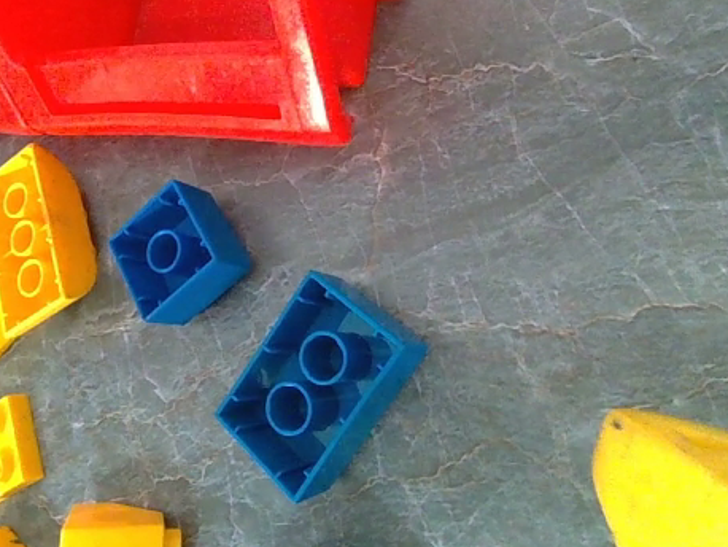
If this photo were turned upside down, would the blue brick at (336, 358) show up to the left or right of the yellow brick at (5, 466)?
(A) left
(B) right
A
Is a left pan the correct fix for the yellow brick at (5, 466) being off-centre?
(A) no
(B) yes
B
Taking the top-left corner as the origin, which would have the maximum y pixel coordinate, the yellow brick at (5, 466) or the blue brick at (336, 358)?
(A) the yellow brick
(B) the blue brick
A
